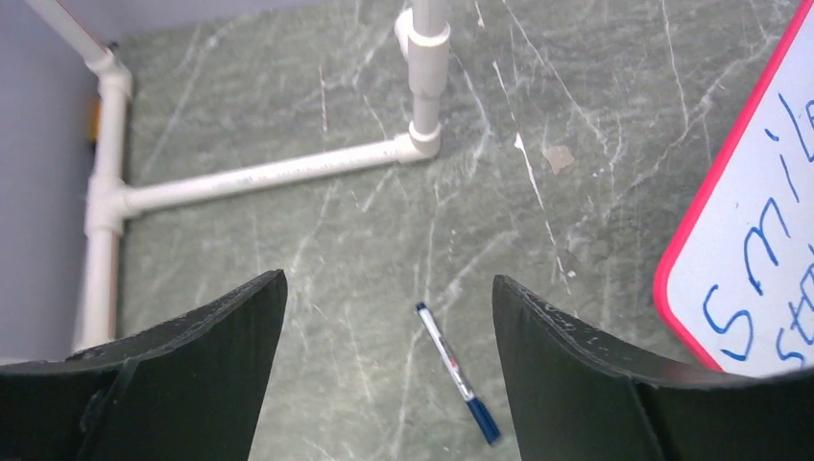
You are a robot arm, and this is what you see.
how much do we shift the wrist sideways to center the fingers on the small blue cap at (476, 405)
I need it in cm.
Looks like 7.0cm right.

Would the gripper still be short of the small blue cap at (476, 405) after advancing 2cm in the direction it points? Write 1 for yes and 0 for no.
1

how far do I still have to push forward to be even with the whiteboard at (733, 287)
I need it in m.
0.063m forward.

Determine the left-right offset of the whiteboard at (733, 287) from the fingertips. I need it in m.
Approximately 0.220m right.

